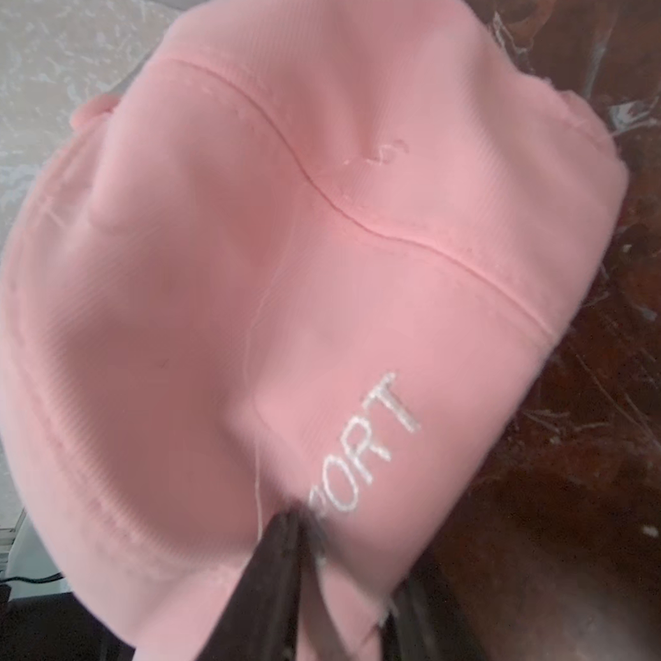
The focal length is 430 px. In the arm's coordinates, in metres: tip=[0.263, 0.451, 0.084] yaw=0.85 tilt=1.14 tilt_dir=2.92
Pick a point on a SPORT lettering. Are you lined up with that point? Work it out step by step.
SPORT lettering: pixel (366, 442)
Going straight down, the gripper lands at: (505, 526)
Error right in the picture ~ 0.016 m (as if seen from straight overhead; perspective puts the point's pixel left of the landing spot)
Error up in the picture ~ 0.015 m
Picture right, in the arm's axes = (cos(yaw), sin(yaw)) = (cos(0.85), sin(0.85)) = (0.660, 0.751)
Picture up, in the arm's axes = (-sin(yaw), cos(yaw)) = (-0.751, 0.660)
Move = error right * picture right + error up * picture up = 0.016 * (0.660, 0.751) + 0.015 * (-0.751, 0.660) = (-0.001, 0.022) m
Target = tip + move = (0.263, 0.451) + (-0.001, 0.022) = (0.262, 0.473) m
Length of the move = sqrt((-0.001)**2 + 0.022**2) = 0.022 m
Lined up (within 0.02 m)? 0.022 >= 0.02, so no
